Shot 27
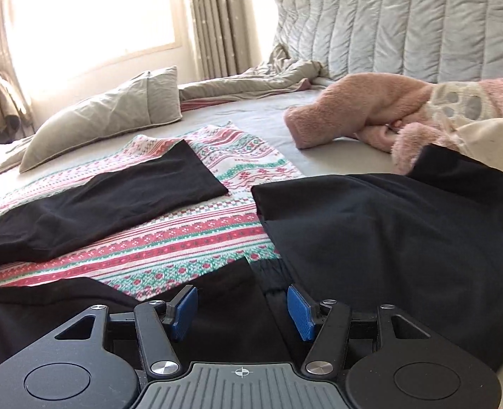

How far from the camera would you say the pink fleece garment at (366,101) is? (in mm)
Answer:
Approx. 416 mm.
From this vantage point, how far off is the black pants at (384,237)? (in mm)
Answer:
Approx. 193 mm.
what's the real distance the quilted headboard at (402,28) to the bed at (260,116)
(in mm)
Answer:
Approx. 539 mm.
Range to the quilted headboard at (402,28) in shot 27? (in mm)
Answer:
Approx. 569 mm.
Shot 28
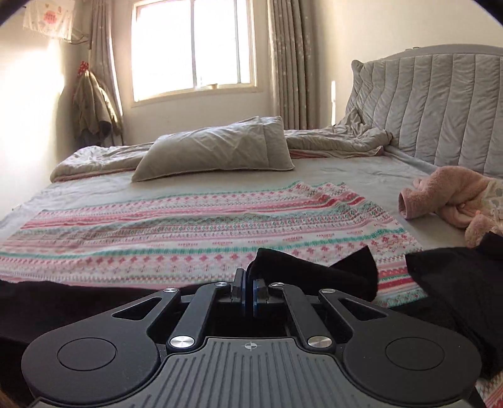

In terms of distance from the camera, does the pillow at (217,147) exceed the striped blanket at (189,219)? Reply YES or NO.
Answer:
YES.
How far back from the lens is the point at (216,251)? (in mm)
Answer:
Approx. 426 mm.
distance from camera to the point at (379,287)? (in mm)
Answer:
Approx. 309 mm.
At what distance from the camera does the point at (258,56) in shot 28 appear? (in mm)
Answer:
Approx. 2064 mm.
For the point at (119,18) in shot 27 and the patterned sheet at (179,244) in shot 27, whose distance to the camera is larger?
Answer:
The point at (119,18) in shot 27.
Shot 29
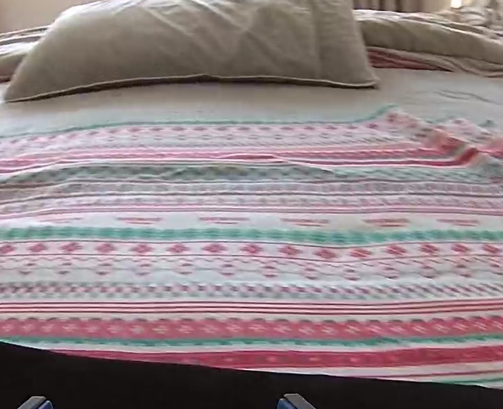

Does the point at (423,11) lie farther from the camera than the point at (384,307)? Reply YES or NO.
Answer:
YES.
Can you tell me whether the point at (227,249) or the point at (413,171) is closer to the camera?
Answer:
The point at (227,249).
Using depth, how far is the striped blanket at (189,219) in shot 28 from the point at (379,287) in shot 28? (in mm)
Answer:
Approx. 424 mm.
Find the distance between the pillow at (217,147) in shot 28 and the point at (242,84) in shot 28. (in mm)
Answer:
Approx. 1815 mm.
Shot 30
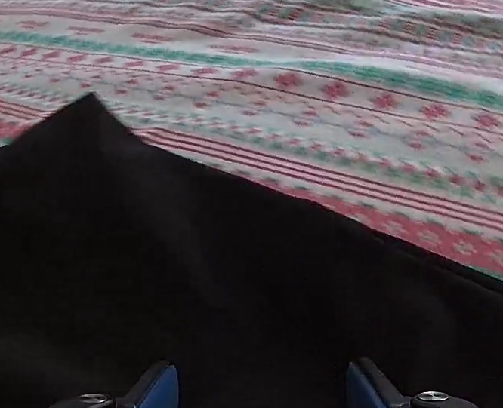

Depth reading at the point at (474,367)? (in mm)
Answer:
Approx. 150 mm.
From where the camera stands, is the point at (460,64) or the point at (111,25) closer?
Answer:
The point at (460,64).
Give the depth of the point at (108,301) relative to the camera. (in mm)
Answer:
Approx. 174 mm.
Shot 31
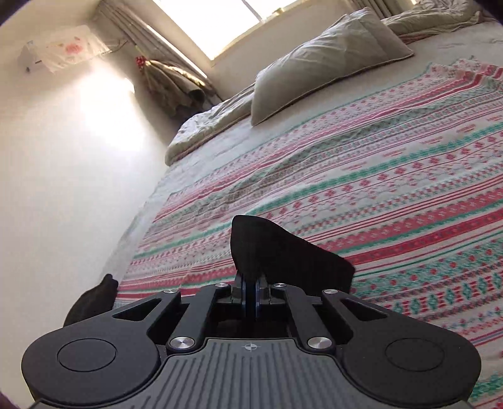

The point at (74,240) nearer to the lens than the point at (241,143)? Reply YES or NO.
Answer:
NO.
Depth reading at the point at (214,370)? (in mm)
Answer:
Approx. 48 mm.
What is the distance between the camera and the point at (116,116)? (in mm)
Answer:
Approx. 1729 mm.
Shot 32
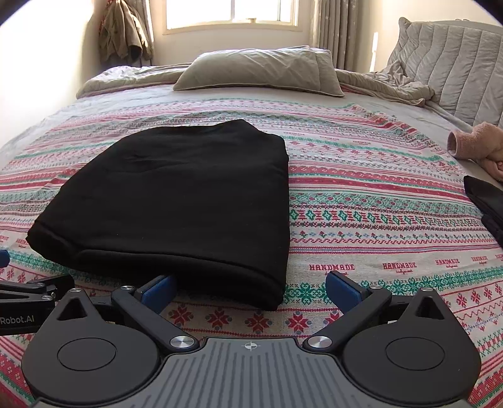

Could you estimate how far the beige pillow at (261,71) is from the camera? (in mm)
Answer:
Approx. 742 mm.
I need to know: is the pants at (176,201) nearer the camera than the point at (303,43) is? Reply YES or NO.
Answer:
YES.
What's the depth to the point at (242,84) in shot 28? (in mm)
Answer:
Approx. 2252 mm.
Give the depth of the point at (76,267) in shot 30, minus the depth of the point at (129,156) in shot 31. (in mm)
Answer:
-1588 mm.
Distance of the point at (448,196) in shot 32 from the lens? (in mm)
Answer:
Approx. 274 mm.
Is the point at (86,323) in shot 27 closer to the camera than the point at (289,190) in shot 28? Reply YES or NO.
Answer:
YES.
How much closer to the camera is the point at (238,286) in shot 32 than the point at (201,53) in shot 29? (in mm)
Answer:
698 mm.
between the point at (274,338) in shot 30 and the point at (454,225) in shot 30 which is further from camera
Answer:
The point at (454,225) in shot 30.
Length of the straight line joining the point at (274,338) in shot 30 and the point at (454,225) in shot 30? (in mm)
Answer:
Approx. 97 mm.
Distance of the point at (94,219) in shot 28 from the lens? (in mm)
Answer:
Approx. 570 mm.
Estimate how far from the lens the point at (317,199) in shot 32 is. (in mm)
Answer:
Approx. 257 mm.
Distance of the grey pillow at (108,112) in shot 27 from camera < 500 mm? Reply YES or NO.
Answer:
NO.
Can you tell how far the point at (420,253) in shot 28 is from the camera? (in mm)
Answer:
Approx. 325 mm.
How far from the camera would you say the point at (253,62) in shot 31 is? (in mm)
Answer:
Approx. 2000 mm.
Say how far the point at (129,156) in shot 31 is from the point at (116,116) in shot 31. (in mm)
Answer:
Approx. 435 mm.
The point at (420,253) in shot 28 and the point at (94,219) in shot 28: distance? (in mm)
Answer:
Approx. 789 mm.
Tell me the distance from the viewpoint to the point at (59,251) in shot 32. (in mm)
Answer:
Approx. 146 mm.
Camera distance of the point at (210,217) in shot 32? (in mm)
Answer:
Approx. 186 mm.
